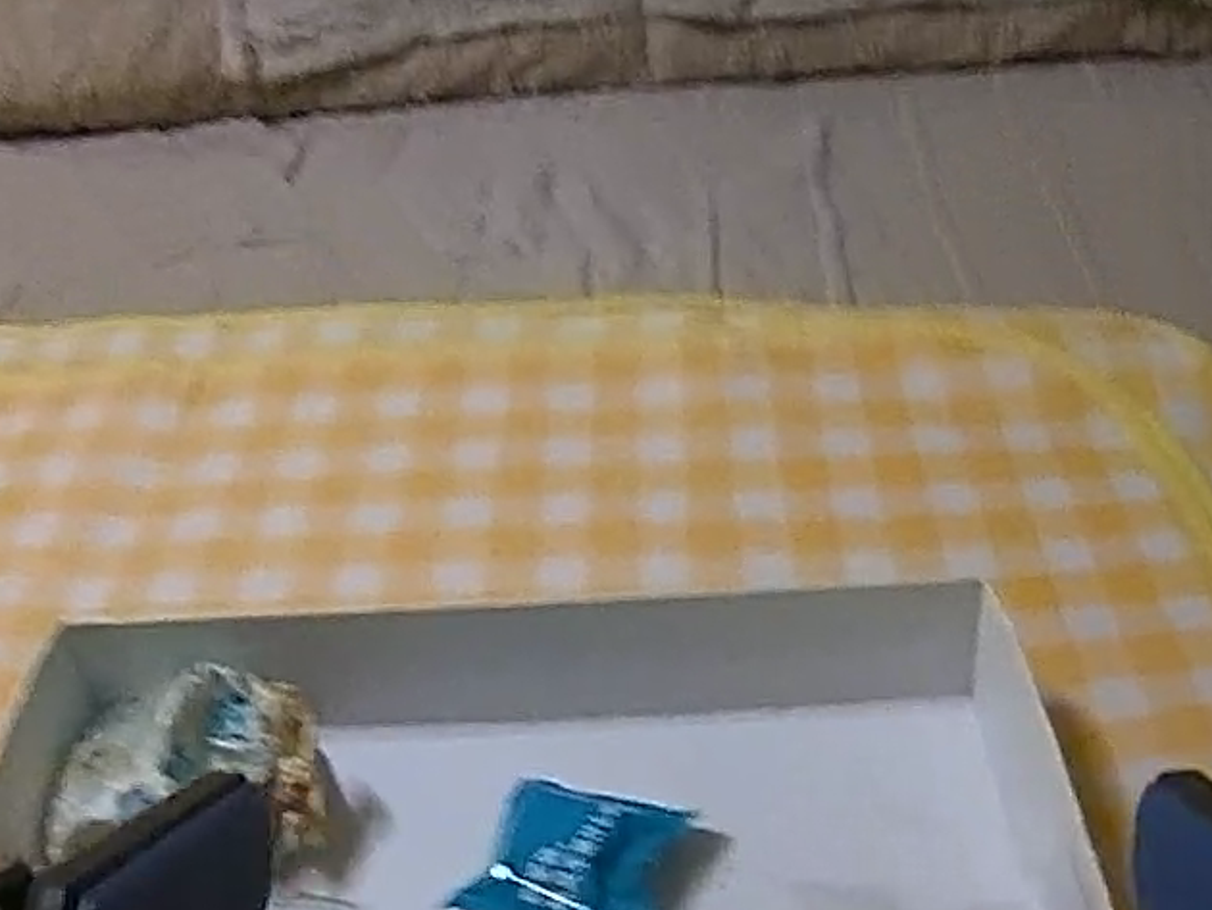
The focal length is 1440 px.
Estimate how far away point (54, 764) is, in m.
0.422
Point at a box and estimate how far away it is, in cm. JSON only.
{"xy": [1022, 705], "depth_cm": 42.2}
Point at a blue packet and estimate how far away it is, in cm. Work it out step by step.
Pixel: (580, 868)
Edge pixels: (492, 851), (679, 896)
Apparent size = √((679 - 492)² + (896 - 851)²) = 192 px
Physical size ≈ 5.7 cm
Distance from the camera = focal length · physical size / apparent size = 1440 · 5.7 / 192 = 42.8 cm
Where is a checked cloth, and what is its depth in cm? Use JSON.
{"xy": [301, 445], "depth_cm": 61.3}
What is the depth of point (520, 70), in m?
0.931
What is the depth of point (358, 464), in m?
0.601
